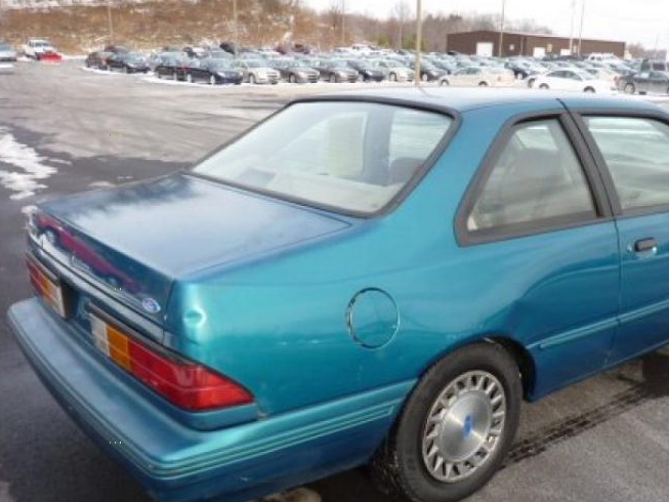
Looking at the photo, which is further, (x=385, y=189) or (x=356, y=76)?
(x=356, y=76)

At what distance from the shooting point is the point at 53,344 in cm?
287

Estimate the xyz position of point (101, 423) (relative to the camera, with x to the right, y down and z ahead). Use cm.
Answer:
(-75, 56, 234)

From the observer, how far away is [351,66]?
4722 centimetres

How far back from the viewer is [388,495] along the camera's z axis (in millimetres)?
2795

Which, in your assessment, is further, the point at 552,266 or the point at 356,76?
the point at 356,76

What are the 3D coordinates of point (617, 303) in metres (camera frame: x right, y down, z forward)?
(1.26, 0.23, 3.07)

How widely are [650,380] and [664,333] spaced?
552mm

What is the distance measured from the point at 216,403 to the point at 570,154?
1881mm

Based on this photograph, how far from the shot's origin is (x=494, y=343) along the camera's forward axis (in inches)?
107

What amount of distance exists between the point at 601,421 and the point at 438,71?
4580 cm

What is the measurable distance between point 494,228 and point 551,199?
404 millimetres

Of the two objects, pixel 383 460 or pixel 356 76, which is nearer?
pixel 383 460

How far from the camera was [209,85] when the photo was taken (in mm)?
39808

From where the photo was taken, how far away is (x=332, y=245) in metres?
2.33

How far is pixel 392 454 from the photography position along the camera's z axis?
2528mm

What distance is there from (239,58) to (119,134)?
1228 inches

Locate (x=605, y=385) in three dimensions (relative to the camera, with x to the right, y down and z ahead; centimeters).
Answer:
(151, 75, 382)

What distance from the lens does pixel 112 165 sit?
11.5m

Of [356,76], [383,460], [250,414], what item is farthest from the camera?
[356,76]

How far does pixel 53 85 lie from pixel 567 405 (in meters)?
35.3

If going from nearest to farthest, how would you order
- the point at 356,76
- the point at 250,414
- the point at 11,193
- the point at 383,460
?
the point at 250,414
the point at 383,460
the point at 11,193
the point at 356,76

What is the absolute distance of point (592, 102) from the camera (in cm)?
328
